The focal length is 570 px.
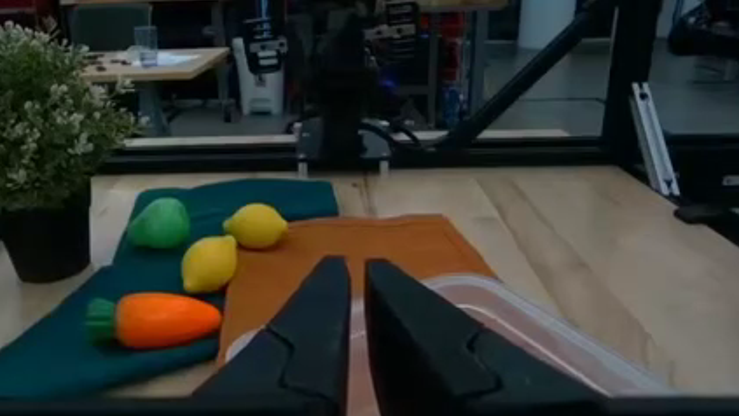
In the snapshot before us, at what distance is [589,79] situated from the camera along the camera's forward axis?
196.66 inches

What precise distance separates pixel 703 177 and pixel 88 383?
0.76 metres

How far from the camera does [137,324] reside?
369mm

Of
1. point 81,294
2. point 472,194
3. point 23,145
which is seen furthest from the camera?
point 472,194

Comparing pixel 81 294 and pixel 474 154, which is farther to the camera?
pixel 474 154

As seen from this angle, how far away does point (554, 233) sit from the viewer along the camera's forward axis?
1.902ft

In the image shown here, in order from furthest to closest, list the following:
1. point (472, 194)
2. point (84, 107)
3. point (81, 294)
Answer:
1. point (472, 194)
2. point (81, 294)
3. point (84, 107)

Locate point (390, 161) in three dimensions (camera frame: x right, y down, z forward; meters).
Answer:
(0.026, -0.062, 0.759)

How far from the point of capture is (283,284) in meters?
0.46

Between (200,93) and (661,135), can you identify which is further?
(200,93)

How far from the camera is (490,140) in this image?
794mm

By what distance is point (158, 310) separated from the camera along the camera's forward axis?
0.38m

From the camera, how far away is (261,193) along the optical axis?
25.26 inches

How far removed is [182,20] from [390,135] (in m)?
4.37

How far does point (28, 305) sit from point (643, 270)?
0.52m

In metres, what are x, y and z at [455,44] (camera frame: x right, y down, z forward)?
(0.452, -0.880, 3.084)

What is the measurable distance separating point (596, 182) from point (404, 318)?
0.69 m

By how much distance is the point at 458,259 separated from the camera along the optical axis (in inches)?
20.11

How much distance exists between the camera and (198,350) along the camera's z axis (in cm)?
37.7

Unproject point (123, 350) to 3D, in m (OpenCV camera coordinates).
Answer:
(-0.170, 0.098, 0.375)

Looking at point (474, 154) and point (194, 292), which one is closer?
point (194, 292)

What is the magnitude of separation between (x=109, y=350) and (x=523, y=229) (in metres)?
0.40

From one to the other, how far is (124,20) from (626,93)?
290.4 centimetres
